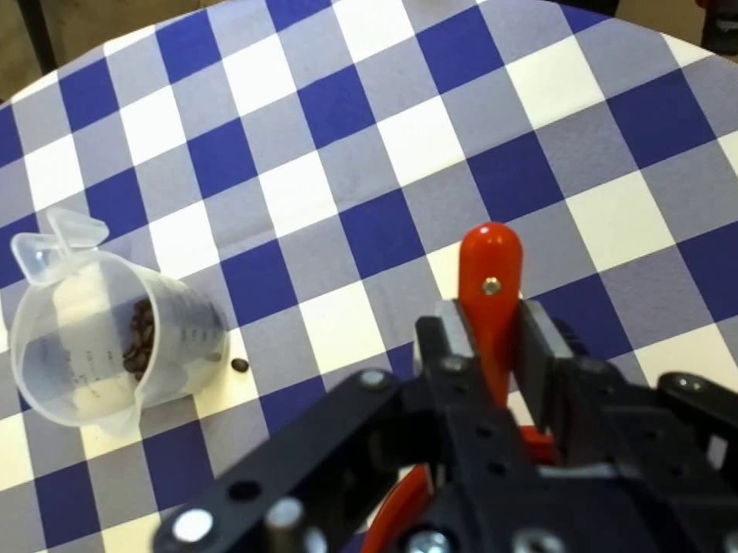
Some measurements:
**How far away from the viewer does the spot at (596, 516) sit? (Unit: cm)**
8.4 centimeters

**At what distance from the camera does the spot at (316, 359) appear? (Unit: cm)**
33.3 centimeters

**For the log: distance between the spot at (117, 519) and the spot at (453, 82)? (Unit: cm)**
33.6 centimeters

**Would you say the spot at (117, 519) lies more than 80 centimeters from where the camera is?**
No

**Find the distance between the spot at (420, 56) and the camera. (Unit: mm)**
342 millimeters

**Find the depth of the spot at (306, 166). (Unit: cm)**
35.1 centimeters

